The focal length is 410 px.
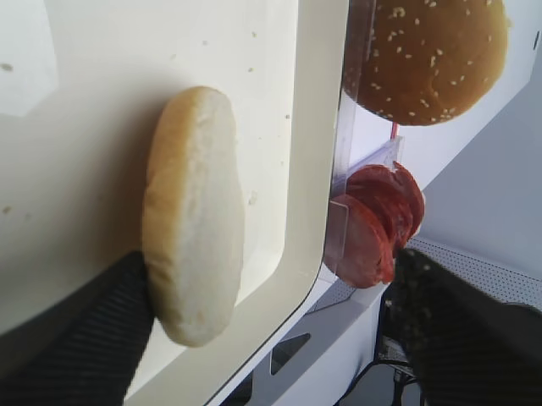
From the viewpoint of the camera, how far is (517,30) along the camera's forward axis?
89.9cm

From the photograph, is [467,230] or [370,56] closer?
[370,56]

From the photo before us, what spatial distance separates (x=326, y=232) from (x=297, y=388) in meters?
0.252

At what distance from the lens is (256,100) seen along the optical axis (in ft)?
0.660

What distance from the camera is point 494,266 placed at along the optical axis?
59.12 inches

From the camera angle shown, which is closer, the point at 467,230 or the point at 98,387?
the point at 98,387

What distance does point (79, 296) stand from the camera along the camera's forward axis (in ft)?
0.295

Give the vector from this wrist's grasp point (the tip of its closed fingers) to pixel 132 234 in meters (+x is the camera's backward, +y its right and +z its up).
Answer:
(-0.038, -0.054, 0.008)

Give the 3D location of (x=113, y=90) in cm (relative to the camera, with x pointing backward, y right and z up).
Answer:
(-13.6, -5.2, 3.0)

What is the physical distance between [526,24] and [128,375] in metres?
1.198

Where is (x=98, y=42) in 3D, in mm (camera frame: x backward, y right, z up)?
(-127, -53, 43)

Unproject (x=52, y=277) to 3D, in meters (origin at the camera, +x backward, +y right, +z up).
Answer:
(-0.136, -0.071, -0.030)

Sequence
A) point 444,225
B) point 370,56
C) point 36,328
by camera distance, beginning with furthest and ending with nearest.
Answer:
point 444,225 > point 370,56 > point 36,328

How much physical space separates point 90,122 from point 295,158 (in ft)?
0.437

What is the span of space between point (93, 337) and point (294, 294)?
18.8 cm

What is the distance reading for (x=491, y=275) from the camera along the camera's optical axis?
4.926 ft

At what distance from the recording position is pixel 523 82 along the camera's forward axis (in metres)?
1.322

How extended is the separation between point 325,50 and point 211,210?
4.86 inches

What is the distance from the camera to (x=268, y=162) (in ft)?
0.743

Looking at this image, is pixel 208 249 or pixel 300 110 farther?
pixel 300 110

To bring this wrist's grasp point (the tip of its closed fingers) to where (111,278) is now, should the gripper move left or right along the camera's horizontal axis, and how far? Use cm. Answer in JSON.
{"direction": "left", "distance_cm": 3.9}

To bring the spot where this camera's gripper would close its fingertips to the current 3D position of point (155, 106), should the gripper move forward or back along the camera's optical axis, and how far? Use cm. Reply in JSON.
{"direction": "forward", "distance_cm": 3.0}

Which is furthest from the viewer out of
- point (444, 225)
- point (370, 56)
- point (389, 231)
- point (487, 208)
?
point (444, 225)

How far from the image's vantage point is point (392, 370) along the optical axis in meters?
0.466

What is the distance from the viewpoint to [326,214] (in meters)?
0.253

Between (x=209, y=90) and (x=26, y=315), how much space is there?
0.092 meters

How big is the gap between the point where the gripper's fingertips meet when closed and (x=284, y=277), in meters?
0.149
